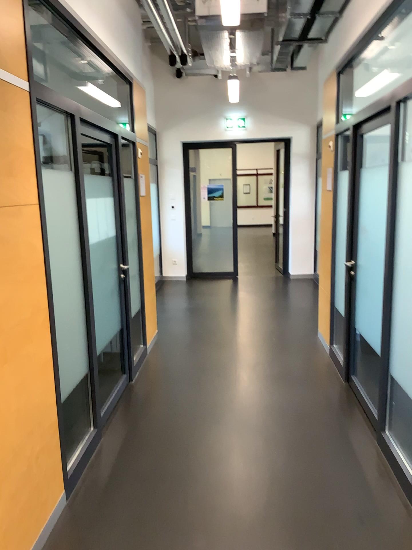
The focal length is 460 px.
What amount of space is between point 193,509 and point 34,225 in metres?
1.61

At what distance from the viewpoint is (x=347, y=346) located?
374 cm

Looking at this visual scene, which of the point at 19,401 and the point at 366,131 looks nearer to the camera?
the point at 19,401

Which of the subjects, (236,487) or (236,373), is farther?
(236,373)

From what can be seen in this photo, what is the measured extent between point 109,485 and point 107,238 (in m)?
1.79

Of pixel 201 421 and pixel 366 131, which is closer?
pixel 366 131

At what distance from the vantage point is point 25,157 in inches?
77.8

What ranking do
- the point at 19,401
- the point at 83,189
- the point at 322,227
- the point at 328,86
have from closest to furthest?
the point at 19,401, the point at 83,189, the point at 328,86, the point at 322,227

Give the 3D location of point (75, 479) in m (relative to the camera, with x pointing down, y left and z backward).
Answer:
(1.18, 0.73, -2.57)

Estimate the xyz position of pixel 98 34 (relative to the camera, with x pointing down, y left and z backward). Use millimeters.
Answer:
(-1631, 741, -3184)

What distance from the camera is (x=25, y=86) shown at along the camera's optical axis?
6.41 ft

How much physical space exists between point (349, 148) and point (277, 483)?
242cm

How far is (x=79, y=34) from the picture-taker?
2.93m

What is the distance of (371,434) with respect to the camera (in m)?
2.99

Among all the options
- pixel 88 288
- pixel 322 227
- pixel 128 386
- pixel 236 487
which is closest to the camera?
pixel 236 487

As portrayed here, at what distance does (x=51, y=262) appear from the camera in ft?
7.70

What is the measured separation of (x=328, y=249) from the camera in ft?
14.2

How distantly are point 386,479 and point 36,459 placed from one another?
186 cm

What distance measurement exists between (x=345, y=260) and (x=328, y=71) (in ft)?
5.81

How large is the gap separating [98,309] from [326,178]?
2458 mm

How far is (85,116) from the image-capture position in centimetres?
292

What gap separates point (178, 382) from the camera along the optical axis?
3.91m

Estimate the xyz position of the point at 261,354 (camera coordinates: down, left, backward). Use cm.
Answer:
(84, -56, -449)
